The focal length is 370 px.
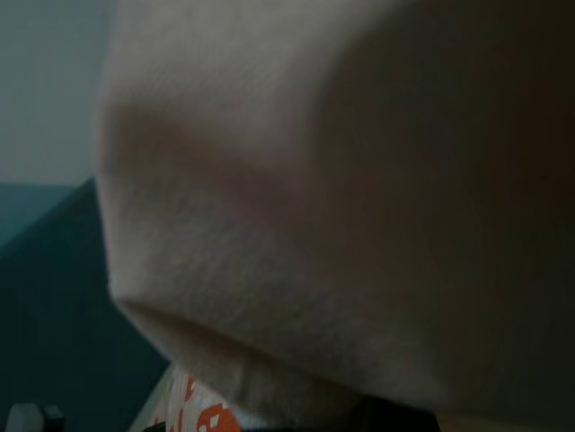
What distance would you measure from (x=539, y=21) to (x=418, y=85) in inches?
1.91

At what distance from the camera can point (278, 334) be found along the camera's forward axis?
84 millimetres

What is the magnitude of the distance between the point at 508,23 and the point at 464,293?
0.081 meters

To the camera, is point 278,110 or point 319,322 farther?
point 278,110

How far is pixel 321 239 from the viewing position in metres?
0.103

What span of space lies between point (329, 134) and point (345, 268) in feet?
0.138

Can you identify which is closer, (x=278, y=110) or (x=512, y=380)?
(x=512, y=380)

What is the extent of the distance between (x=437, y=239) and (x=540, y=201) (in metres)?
0.032

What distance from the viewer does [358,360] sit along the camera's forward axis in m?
0.082

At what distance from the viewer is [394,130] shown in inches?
4.30

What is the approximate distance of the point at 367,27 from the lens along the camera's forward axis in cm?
10.9

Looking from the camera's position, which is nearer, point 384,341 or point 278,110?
point 384,341

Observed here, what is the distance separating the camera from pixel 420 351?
83 mm

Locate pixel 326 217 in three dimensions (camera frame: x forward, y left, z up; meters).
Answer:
(0.106, -0.011, -0.002)

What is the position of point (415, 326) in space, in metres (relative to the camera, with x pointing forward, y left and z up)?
(0.087, -0.031, -0.027)

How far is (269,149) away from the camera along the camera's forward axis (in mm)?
118

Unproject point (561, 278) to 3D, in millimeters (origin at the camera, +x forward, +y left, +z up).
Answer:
(100, -76, -18)

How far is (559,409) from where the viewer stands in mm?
86

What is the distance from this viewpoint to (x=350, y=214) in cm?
10.7
